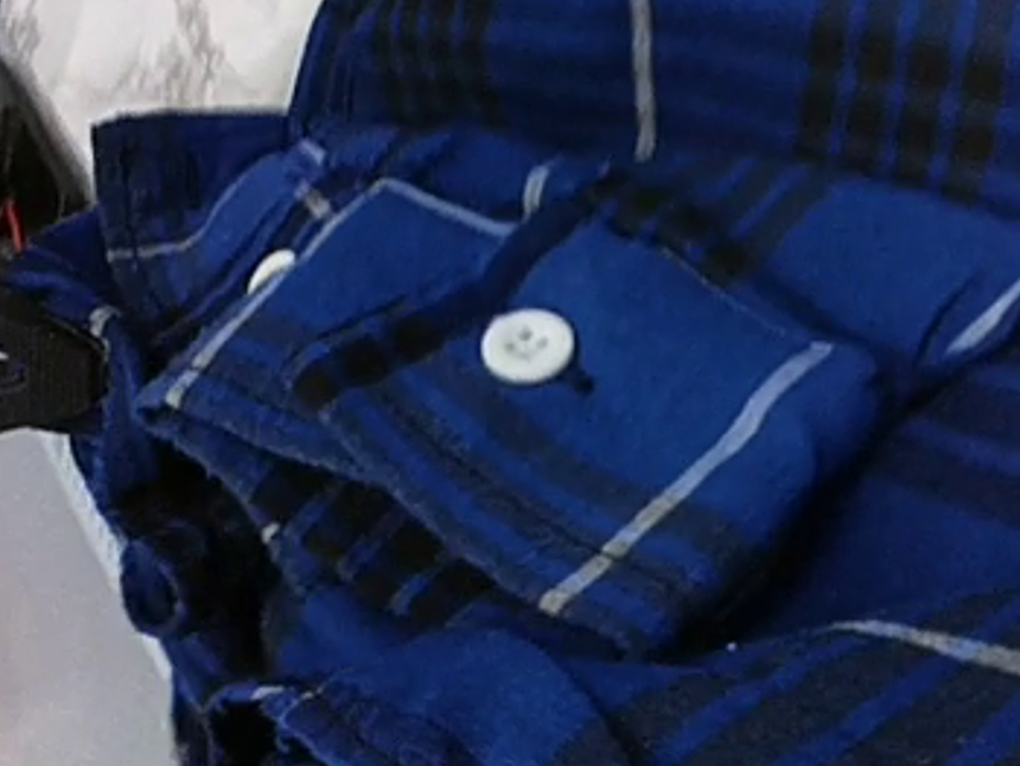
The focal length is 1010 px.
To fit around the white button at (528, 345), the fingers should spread 15 mm.
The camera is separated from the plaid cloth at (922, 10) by 152 mm.
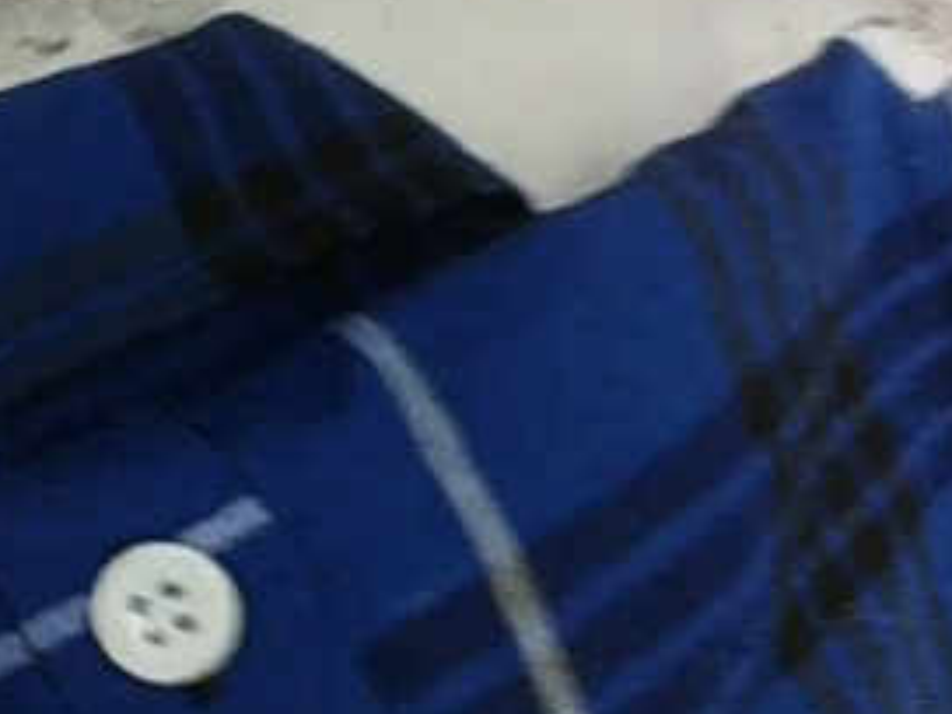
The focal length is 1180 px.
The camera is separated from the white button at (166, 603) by 104 mm.
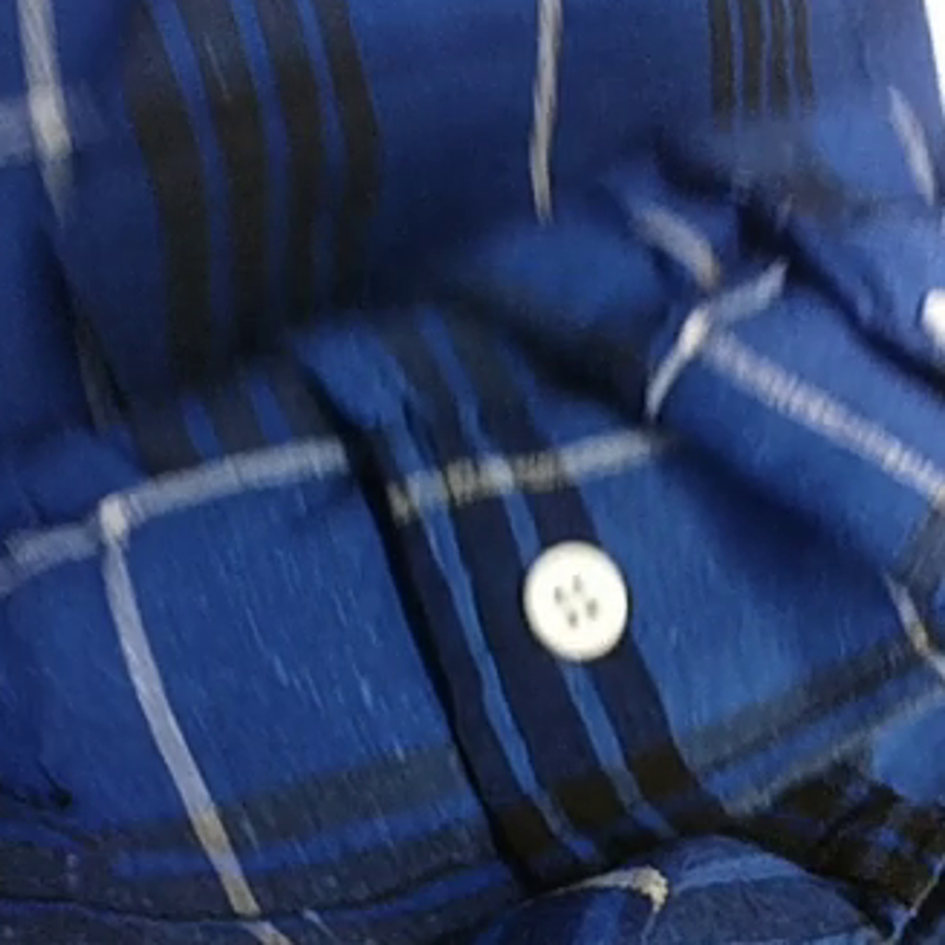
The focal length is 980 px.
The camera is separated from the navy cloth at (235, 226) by 123 mm.
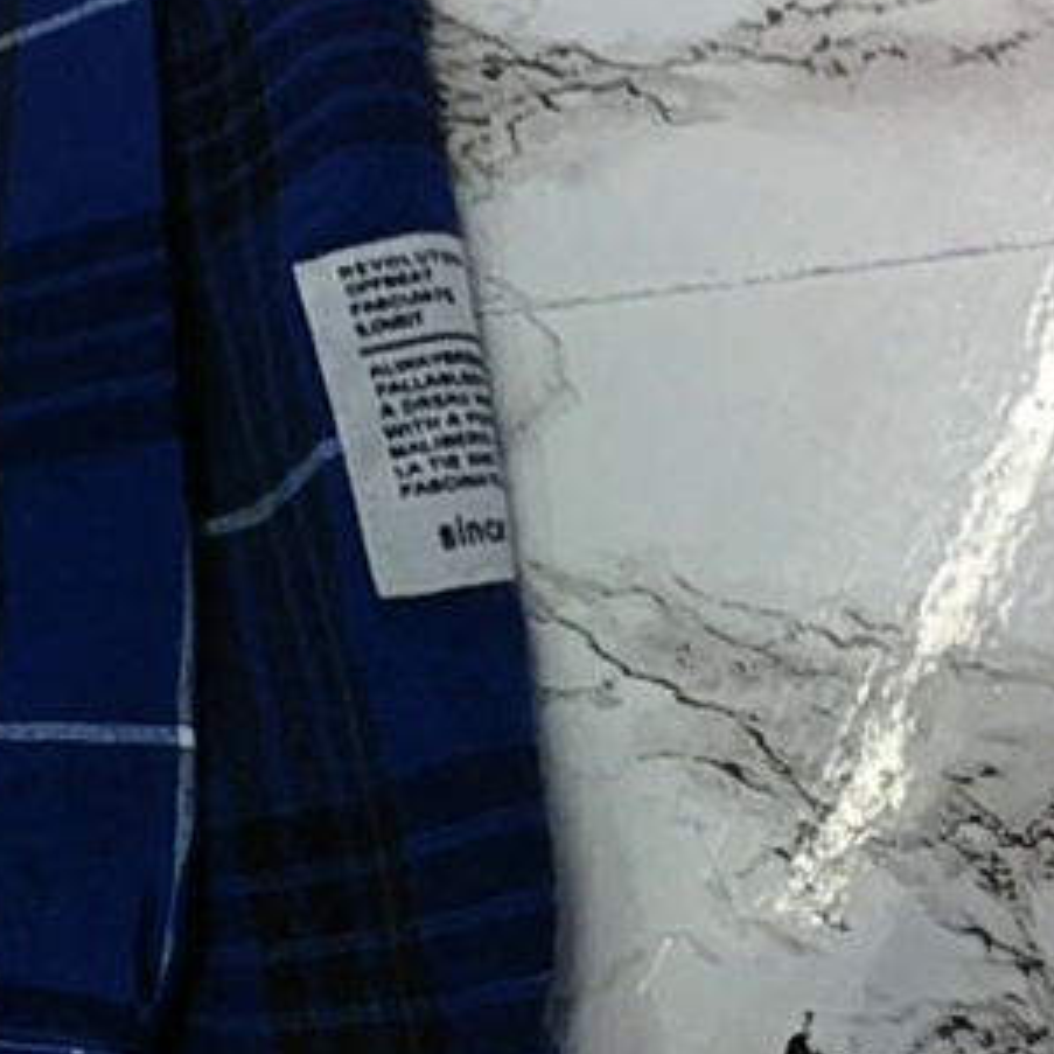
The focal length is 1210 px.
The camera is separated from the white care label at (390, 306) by 162 mm.
